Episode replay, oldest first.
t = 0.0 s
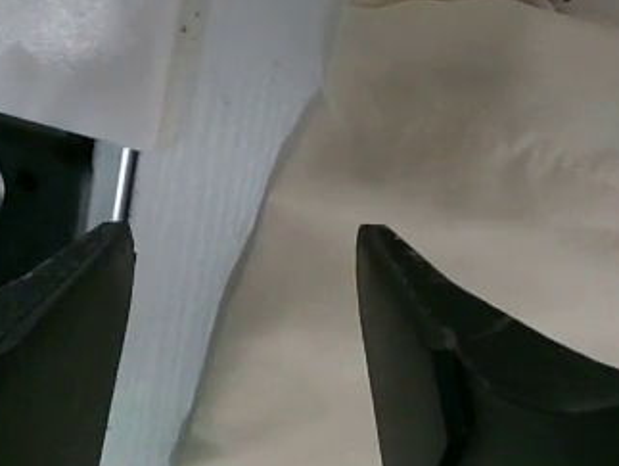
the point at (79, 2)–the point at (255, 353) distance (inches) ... 4
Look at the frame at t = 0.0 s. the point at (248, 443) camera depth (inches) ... 9
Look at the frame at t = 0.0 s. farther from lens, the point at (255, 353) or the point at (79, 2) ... point at (255, 353)
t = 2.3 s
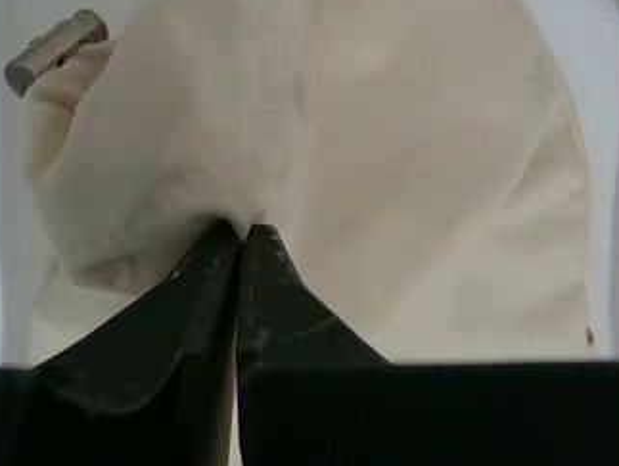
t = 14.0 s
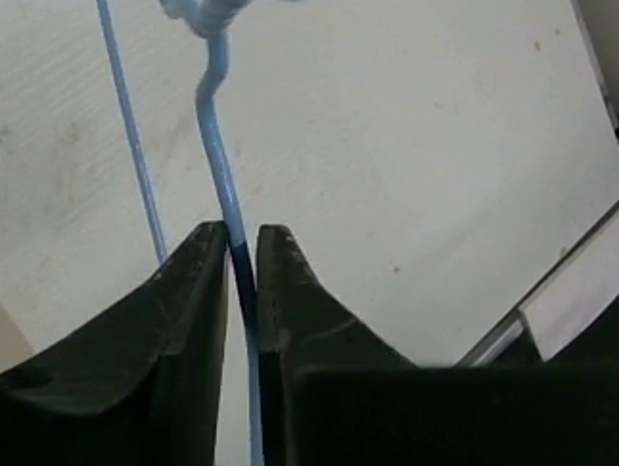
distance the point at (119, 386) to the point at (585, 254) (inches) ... 21
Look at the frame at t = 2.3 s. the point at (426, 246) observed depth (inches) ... 11
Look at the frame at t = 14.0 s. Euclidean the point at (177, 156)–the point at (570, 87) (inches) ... 12
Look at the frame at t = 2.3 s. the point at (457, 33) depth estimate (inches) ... 10
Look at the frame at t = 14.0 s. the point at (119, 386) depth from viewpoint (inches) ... 3
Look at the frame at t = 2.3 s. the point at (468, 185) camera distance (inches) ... 11
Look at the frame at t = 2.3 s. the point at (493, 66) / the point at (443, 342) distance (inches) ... 4
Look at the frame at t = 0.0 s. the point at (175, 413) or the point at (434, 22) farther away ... point at (175, 413)
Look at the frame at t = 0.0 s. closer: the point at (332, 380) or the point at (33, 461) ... point at (33, 461)
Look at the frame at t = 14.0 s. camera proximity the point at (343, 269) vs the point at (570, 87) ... point at (343, 269)
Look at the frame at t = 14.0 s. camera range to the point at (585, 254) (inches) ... 22
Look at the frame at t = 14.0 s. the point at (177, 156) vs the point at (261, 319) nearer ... point at (261, 319)
